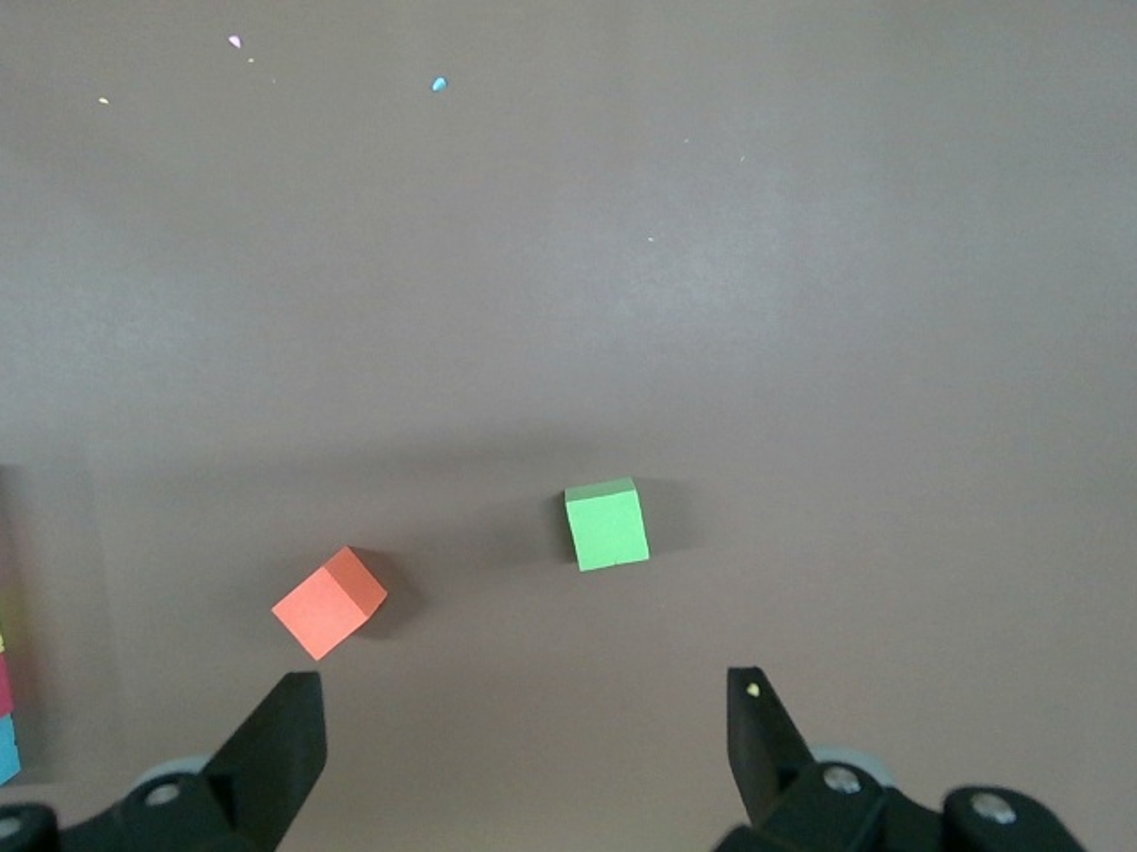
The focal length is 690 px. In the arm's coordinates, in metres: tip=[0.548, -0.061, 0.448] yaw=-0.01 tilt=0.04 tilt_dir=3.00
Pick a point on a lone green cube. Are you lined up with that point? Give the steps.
Lone green cube: at (606, 526)
Going straight down, the gripper lands at: (578, 440)
Error right in the picture ≈ 0.025 m
Error up in the picture ≈ -0.063 m
Picture right, in the arm's axes = (cos(yaw), sin(yaw)) = (cos(-0.01), sin(-0.01)) = (1.000, -0.010)
Picture up, in the arm's axes = (-sin(yaw), cos(yaw)) = (0.010, 1.000)
Move = error right × picture right + error up × picture up = 0.025 × (1.000, -0.010) + (-0.063) × (0.010, 1.000) = (0.024, -0.063) m
Goal = tip + move = (0.548, -0.061) + (0.024, -0.063) = (0.572, -0.124) m
Distance to move = √(0.024² + (-0.063)²) = 0.067 m
Lined up (within 0.02 m)? 0.067 ≥ 0.02, so no
